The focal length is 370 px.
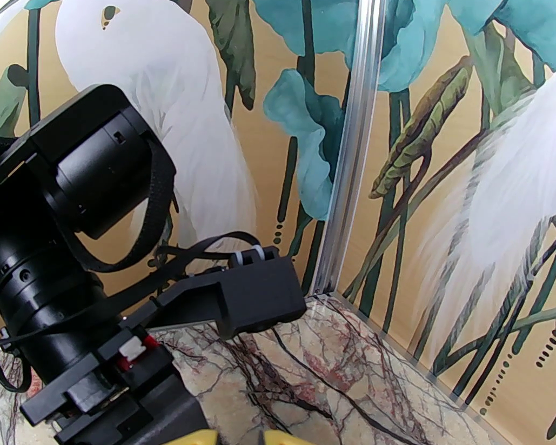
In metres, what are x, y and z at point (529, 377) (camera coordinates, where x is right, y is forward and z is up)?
(0.338, 0.345, -0.195)

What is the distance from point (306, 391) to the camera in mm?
421

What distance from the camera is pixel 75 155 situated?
0.15 metres

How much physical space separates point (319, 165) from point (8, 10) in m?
0.55

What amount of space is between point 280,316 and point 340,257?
20.44 inches

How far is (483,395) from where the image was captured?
0.41 m

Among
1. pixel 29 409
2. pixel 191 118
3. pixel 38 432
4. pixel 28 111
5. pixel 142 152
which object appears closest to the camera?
pixel 29 409

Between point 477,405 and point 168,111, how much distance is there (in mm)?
608

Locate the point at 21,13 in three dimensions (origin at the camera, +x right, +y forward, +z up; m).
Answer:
(-0.308, 0.300, 0.268)

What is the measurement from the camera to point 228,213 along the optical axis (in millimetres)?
563

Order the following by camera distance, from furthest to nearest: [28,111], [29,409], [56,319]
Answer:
[28,111], [56,319], [29,409]

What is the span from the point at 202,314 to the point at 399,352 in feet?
1.49

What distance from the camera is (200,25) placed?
43.0 centimetres

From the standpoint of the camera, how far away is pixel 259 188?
575mm

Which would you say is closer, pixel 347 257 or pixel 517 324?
pixel 517 324

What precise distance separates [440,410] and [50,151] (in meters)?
0.51

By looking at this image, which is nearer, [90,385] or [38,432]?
[90,385]

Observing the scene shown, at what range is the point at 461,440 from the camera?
1.143 ft

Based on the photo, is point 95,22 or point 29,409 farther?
point 95,22

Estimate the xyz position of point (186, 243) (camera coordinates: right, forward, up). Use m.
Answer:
(-0.139, 0.545, -0.031)

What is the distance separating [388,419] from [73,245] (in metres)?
0.41

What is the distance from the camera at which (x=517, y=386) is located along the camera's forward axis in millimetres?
360

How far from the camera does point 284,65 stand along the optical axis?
1.690ft
